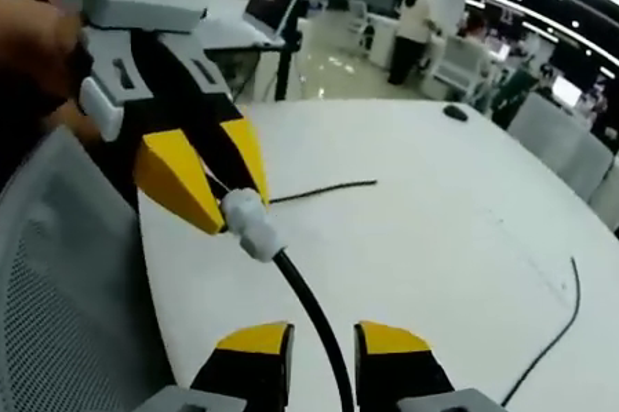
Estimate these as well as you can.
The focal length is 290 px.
Give the pixel coordinates of the gland.
column 251, row 225
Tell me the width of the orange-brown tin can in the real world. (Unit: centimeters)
Not found.
